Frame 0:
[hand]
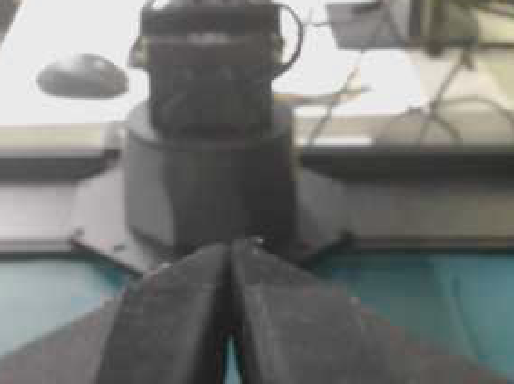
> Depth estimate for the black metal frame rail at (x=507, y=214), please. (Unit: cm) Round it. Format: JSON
{"value_cm": 90}
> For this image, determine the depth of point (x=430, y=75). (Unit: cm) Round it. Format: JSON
{"value_cm": 136}
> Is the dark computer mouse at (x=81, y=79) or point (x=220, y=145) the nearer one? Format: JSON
{"value": "point (x=220, y=145)"}
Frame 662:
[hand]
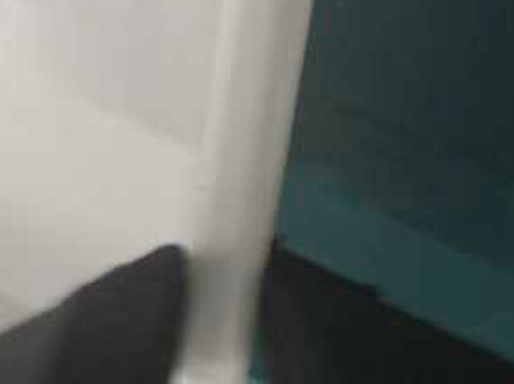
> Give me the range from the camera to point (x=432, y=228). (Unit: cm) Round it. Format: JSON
{"value_cm": 18}
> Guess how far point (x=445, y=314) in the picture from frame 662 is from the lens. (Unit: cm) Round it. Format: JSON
{"value_cm": 18}
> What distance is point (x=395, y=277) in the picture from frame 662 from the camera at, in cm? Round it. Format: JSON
{"value_cm": 18}
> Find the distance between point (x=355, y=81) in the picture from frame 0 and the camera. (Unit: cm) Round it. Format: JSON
{"value_cm": 131}
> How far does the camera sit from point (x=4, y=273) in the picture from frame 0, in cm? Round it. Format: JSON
{"value_cm": 80}
